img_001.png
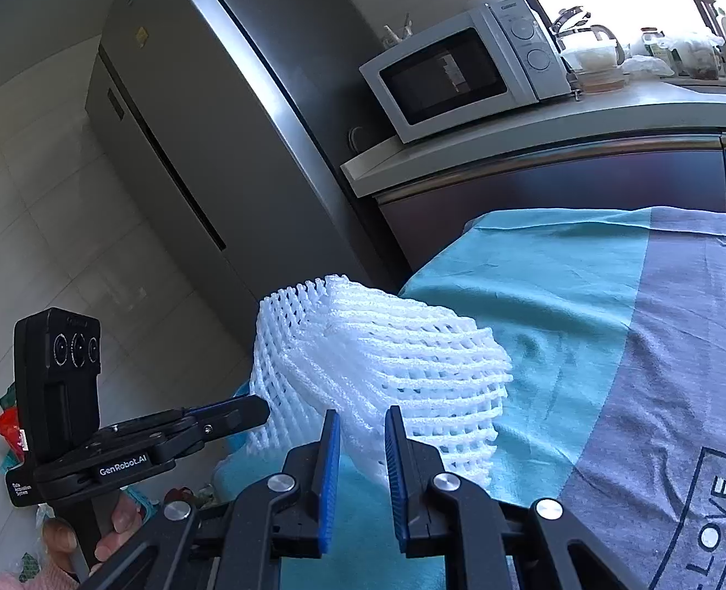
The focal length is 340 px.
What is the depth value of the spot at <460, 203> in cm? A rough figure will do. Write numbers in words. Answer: sixty-two centimetres
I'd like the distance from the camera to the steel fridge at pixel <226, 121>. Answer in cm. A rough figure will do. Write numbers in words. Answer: sixty-six centimetres
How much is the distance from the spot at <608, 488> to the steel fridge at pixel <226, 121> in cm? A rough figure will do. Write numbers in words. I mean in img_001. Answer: eighty-five centimetres
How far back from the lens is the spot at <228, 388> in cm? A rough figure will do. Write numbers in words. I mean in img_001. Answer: one hundred forty-two centimetres
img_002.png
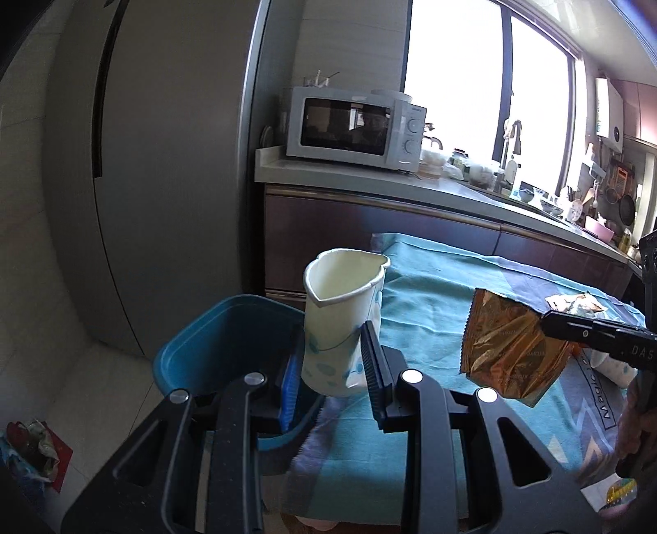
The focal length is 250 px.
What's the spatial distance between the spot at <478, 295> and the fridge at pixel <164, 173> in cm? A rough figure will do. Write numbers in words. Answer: sixty-seven centimetres
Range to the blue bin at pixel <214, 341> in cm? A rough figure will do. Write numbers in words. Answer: thirty-two centimetres
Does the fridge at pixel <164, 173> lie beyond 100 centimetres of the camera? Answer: no
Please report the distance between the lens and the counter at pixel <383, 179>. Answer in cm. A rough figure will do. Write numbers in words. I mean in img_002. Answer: sixty-two centimetres
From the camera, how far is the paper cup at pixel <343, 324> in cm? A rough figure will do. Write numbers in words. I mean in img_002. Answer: eleven centimetres
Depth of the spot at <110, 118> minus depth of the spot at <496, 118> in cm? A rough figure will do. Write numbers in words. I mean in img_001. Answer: twenty-five centimetres
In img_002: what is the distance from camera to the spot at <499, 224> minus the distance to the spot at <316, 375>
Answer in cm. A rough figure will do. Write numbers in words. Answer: fifty-three centimetres
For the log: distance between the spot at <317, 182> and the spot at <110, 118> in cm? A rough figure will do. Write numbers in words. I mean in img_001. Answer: ninety-seven centimetres
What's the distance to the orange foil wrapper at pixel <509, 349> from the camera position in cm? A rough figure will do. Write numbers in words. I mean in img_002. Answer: fifteen centimetres
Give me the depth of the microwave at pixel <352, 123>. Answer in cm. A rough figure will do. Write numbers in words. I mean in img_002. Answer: seventy-one centimetres
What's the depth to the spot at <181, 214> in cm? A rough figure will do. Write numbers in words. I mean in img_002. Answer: fifty-five centimetres
